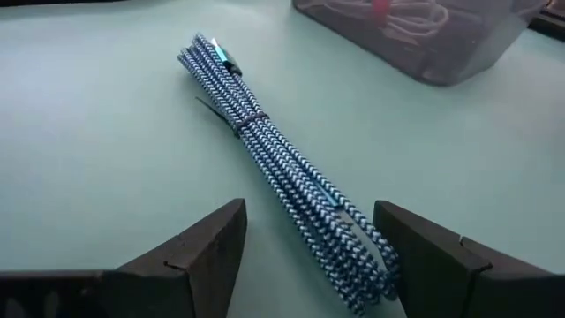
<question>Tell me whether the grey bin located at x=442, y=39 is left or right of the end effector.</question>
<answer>right</answer>
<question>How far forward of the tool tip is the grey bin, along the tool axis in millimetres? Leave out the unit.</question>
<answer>111</answer>
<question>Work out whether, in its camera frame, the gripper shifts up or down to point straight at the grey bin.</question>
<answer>up</answer>
